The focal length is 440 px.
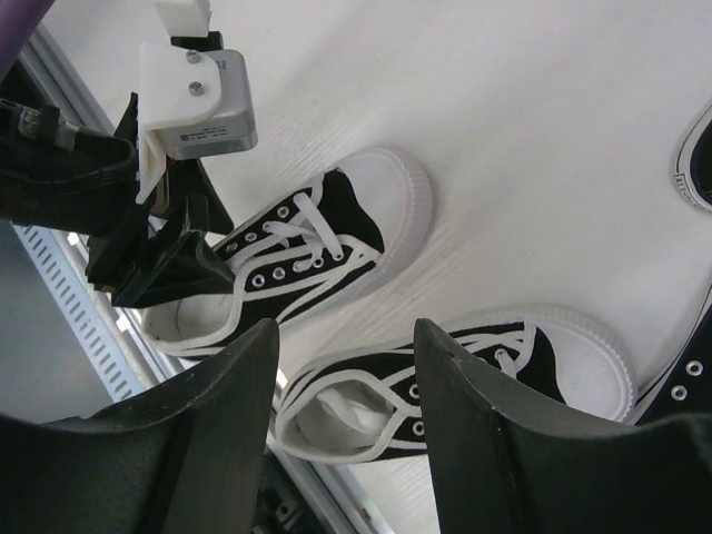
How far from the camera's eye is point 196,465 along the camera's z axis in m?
0.071

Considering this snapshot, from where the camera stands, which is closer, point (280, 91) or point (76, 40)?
point (280, 91)

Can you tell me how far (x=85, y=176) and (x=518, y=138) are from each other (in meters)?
0.285

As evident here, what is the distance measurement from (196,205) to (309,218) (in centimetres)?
10.2

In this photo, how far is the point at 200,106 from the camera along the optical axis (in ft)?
0.589

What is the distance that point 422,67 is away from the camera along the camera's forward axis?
1.151ft

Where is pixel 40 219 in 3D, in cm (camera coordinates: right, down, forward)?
(-15.4, -2.5, 21.1)

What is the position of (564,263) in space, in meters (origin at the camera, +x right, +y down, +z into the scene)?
(0.151, -0.005, 0.315)

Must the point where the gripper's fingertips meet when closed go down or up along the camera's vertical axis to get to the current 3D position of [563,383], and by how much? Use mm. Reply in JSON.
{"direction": "down", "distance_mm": 51}

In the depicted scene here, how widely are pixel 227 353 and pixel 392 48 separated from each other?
1.078 ft

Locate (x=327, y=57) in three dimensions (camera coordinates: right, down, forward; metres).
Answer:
(-0.025, -0.185, 0.376)

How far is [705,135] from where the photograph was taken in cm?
26.7

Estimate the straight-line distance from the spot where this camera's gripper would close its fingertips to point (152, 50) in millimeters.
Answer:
145

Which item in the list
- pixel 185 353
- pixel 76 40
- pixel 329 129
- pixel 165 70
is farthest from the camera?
pixel 76 40

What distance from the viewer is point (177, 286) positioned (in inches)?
10.86

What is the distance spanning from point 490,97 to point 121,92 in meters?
0.366

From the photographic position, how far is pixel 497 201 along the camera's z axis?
33.0 cm

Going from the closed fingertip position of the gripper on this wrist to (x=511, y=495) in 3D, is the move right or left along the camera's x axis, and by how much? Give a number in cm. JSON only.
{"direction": "right", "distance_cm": 2.6}

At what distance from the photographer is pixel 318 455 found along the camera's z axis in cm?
28.0

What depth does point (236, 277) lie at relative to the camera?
305mm

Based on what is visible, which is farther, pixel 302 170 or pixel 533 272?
pixel 302 170

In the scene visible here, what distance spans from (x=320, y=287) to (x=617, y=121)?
24.4 centimetres

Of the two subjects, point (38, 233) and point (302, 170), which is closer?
point (302, 170)

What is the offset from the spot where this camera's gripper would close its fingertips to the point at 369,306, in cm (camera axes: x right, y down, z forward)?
(1.5, 0.9, 20.9)

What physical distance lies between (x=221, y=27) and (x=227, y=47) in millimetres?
22

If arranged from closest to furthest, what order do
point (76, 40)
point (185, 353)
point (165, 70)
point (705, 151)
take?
point (165, 70) < point (705, 151) < point (185, 353) < point (76, 40)

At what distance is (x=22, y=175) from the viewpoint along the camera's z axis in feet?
0.638
